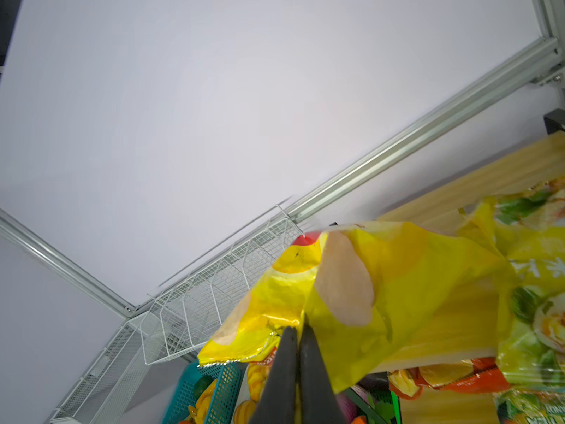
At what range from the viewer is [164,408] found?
857 millimetres

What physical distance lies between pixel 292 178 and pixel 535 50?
1.246 feet

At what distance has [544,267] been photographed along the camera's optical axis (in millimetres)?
143

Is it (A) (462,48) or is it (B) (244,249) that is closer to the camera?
(A) (462,48)

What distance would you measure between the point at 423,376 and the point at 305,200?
0.309m

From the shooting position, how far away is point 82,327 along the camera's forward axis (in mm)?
791

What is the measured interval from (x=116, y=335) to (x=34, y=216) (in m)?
0.413

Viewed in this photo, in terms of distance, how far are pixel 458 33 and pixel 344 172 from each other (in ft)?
0.785

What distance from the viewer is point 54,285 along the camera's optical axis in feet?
2.578

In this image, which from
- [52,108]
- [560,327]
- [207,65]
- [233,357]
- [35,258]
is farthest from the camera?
[35,258]

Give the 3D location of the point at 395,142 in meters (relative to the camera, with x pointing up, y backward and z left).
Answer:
(0.104, -0.368, -0.182)

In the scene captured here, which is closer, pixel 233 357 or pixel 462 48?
pixel 233 357

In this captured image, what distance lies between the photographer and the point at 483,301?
0.614 ft

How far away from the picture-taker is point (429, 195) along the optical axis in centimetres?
31.1

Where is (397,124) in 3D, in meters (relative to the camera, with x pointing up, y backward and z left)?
(0.135, -0.377, -0.190)

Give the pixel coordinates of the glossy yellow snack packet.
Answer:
(412, 279)

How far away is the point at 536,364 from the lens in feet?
0.459

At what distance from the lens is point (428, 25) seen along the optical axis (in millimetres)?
305
